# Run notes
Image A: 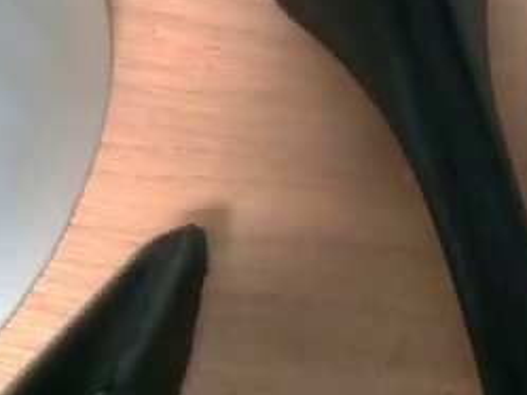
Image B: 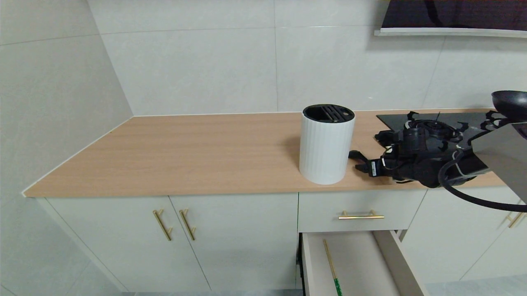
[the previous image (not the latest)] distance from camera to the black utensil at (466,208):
12.2 cm.
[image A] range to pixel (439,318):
12.8 cm.
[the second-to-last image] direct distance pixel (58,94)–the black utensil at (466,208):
7.9 cm.
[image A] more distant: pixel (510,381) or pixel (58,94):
Pixel (58,94).
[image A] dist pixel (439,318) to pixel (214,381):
4.5 cm.
